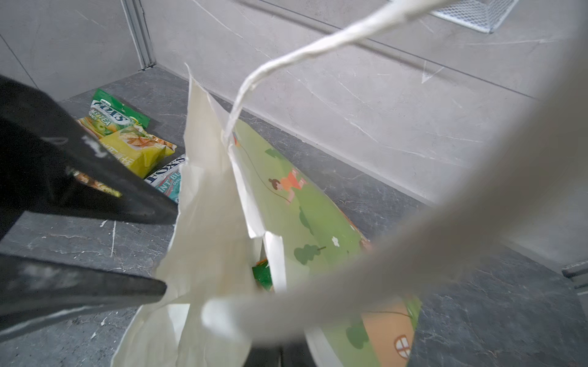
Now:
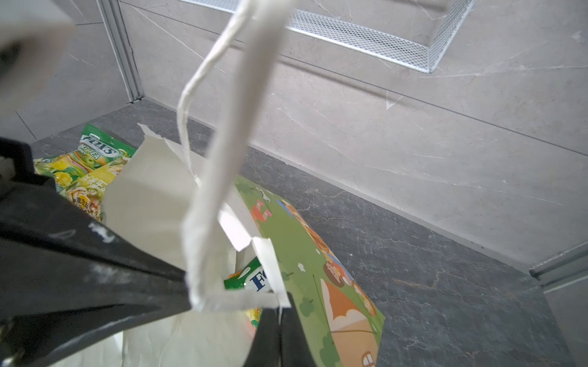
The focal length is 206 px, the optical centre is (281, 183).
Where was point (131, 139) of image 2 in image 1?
[142, 107]
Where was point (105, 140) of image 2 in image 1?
[116, 107]
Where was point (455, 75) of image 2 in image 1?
[515, 41]
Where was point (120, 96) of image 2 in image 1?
[132, 62]
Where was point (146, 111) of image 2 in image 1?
[158, 79]
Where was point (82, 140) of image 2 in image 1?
[93, 106]
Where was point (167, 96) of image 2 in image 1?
[179, 64]
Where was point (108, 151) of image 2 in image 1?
[119, 118]
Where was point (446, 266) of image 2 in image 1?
[471, 260]
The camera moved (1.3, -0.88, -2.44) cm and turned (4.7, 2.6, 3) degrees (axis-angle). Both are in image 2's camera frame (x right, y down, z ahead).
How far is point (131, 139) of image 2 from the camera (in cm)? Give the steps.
In image 1: (142, 107)
Lens distortion: small
With the camera's turn undone = (142, 107) rotated by (-4.7, -2.6, -3) degrees = (128, 131)
Shift in y = 131 - 139 = -8 px, too small to triangulate
Depth by eye ~ 52.9 cm
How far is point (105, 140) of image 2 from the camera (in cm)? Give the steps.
In image 1: (116, 107)
Lens distortion: small
With the camera's turn undone = (116, 107) rotated by (-4.7, -2.6, -3) degrees = (101, 132)
Shift in y = 132 - 140 = -8 px, too small to triangulate
Depth by eye ~ 46.1 cm
